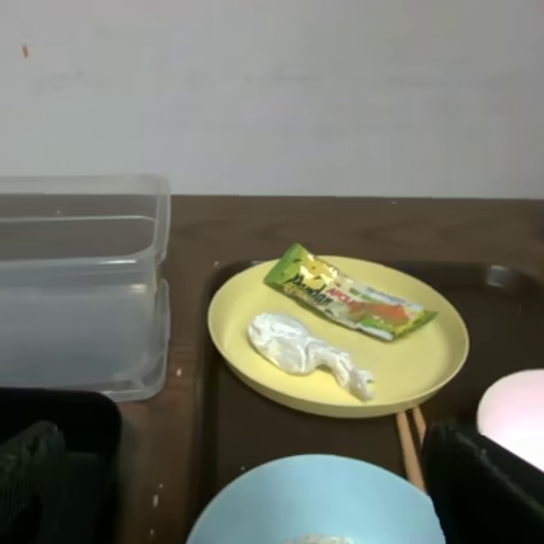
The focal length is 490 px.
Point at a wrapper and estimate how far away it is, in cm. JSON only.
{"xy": [349, 296], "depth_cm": 40.2}
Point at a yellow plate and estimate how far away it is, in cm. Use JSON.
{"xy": [419, 360], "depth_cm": 35.1}
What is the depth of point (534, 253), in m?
0.506
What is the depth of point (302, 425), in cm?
30.7
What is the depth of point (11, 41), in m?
0.507
